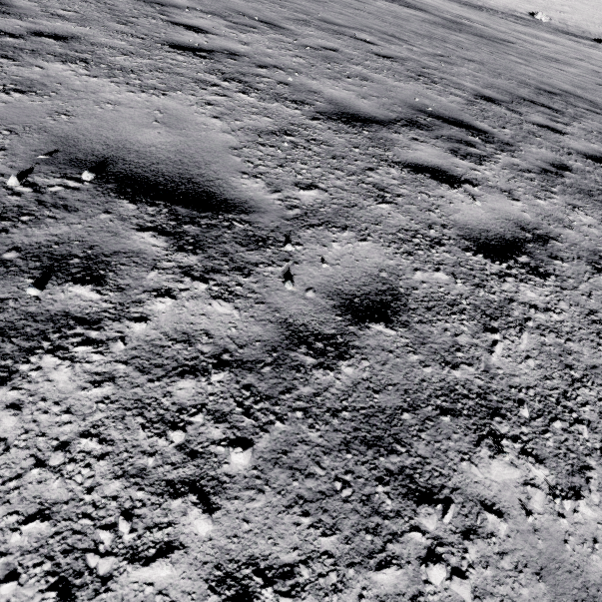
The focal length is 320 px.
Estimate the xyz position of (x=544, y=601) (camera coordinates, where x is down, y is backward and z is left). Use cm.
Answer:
(91, -95, -74)

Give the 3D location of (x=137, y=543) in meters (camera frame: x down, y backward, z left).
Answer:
(0.65, -0.86, 0.44)

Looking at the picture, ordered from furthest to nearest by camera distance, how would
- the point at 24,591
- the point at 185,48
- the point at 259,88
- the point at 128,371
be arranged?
the point at 185,48 → the point at 259,88 → the point at 128,371 → the point at 24,591

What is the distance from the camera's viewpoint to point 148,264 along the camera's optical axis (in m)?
1.50

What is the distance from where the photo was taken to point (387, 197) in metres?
2.46

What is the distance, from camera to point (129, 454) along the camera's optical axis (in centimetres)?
99

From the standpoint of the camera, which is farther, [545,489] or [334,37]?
[334,37]

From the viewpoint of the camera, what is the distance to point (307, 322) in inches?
57.9

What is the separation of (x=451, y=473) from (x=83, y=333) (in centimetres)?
146

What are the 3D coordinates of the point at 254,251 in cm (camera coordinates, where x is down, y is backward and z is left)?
(-27, -172, 25)

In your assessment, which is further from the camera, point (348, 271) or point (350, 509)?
point (348, 271)

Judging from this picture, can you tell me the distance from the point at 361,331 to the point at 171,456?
3.03 feet

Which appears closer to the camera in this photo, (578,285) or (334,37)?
(578,285)

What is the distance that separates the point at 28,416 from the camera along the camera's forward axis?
1.01 m

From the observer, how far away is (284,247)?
70.3 inches

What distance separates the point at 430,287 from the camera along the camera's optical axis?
1.84 metres

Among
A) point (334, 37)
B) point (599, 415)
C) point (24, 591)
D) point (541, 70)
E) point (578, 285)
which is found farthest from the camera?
point (541, 70)

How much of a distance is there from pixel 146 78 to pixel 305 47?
3393 mm

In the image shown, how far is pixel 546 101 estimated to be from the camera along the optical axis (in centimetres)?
706

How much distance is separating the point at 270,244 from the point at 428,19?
56.8 ft

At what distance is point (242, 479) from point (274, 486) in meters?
0.10

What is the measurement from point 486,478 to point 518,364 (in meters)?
0.67

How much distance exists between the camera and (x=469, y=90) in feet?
19.4
